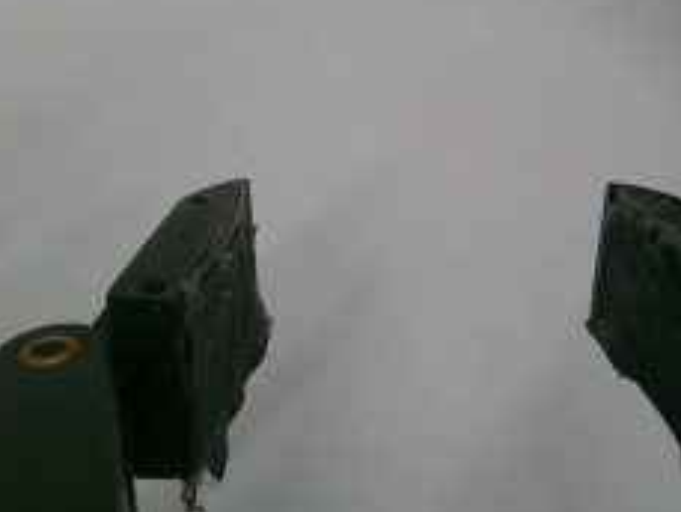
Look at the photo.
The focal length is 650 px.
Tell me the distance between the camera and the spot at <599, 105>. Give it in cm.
21.4
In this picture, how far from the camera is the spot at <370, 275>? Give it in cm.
16.8
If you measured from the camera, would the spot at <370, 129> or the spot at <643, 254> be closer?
spot at <643, 254>
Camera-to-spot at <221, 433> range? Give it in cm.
8.2
